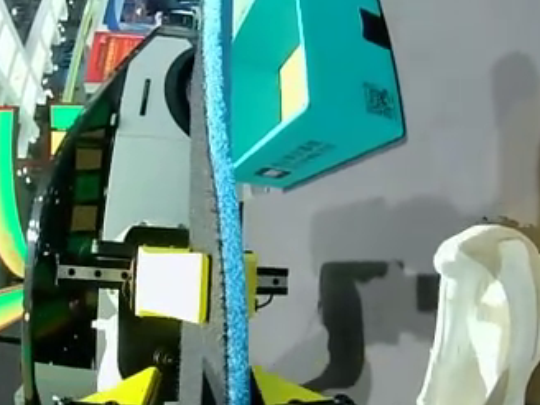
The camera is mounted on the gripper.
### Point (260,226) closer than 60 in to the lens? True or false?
true

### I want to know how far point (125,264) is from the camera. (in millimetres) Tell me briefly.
Looking through the camera, point (125,264) is about 181 mm away.

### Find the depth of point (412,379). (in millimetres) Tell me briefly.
Point (412,379) has a depth from the camera of 335 mm.

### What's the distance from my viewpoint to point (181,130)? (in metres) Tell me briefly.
From the viewpoint of this photo, point (181,130) is 2.692 m away.

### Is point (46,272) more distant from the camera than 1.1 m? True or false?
true

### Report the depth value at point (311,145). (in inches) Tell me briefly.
The range from the camera to point (311,145) is 18.3 in.

